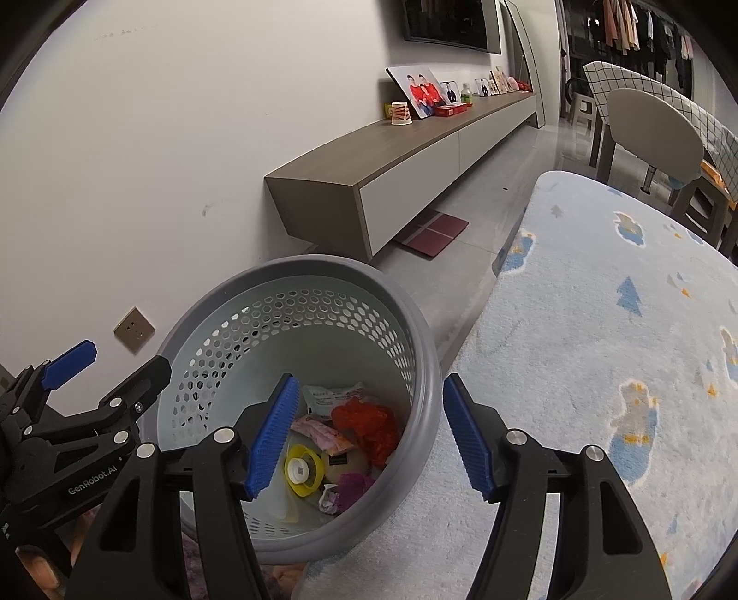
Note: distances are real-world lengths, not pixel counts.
Going straight from the spot at (508, 405) to the spot at (157, 298) covers 728 mm.
Looking through the camera, the spot at (157, 298) is about 549 mm away.
Straight-line distance, the spot at (486, 252) to the spot at (489, 173): 723 mm.
The camera sees the spot at (355, 307) at a depth of 274 mm.
The Euclidean distance from the spot at (190, 175) to the spot at (540, 264) measures 695 mm.
